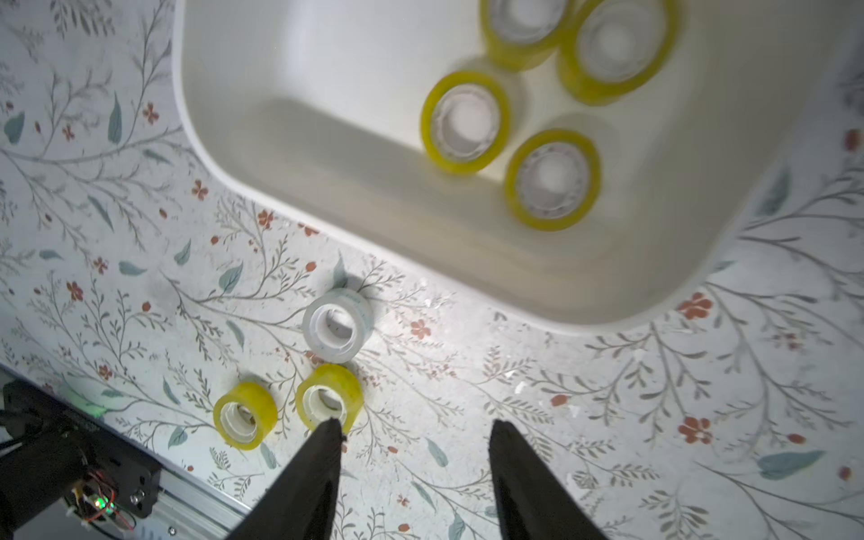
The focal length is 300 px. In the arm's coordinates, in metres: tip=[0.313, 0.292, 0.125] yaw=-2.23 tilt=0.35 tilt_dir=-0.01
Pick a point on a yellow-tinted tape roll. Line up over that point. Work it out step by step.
Yellow-tinted tape roll: at (244, 411)
Where the gripper would land: (459, 312)
Offset right in the image ≈ -0.173 m
Offset up in the image ≈ -0.090 m
Image right, in the arm's axes = (cos(yaw), sin(yaw)) = (cos(-2.23), sin(-2.23)) = (-0.612, -0.790)
Image up, in the arm's axes = (-sin(yaw), cos(yaw)) = (0.790, -0.612)
Move = offset right × image right + offset up × image up = -0.173 × (-0.612, -0.790) + (-0.090) × (0.790, -0.612) = (0.035, 0.192) m
Target = tip + move = (0.313, 0.292) + (0.035, 0.192) = (0.348, 0.484) m
Distance to move = √(0.035² + 0.192²) = 0.195 m
Lined up already (within 0.02 m)? 0.195 ≥ 0.02, so no
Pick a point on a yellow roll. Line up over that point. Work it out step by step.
Yellow roll: at (466, 88)
Where the gripper would land: (459, 312)
Offset right in the image ≈ 0.003 m
Offset up in the image ≈ 0.124 m
Image right, in the arm's axes = (cos(yaw), sin(yaw)) = (cos(-2.23), sin(-2.23)) = (-0.612, -0.790)
Image up, in the arm's axes = (-sin(yaw), cos(yaw)) = (0.790, -0.612)
Move = offset right × image right + offset up × image up = 0.003 × (-0.612, -0.790) + 0.124 × (0.790, -0.612) = (0.096, -0.078) m
Target = tip + move = (0.313, 0.292) + (0.096, -0.078) = (0.409, 0.214) m
Distance to move = √(0.096² + (-0.078)²) = 0.124 m
Lined up already (within 0.02 m)? 0.124 ≥ 0.02, so no
